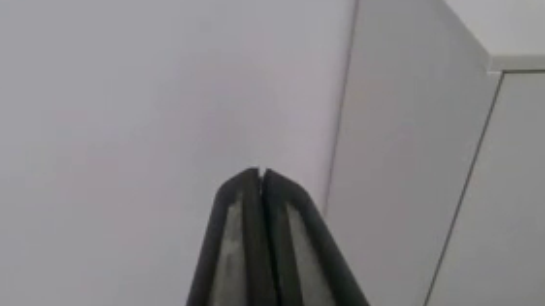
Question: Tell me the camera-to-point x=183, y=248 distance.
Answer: 0.684 m from the camera.

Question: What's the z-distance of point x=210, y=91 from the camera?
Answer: I'd say 0.584 m.

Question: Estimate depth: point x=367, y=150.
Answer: Close to 0.528 m.

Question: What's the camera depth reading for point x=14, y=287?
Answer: Its depth is about 0.681 m.

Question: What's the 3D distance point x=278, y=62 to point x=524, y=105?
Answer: Close to 0.279 m.

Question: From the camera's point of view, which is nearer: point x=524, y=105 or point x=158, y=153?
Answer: That would be point x=524, y=105.

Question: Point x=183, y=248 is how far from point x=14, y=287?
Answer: Somewhere around 0.199 m.

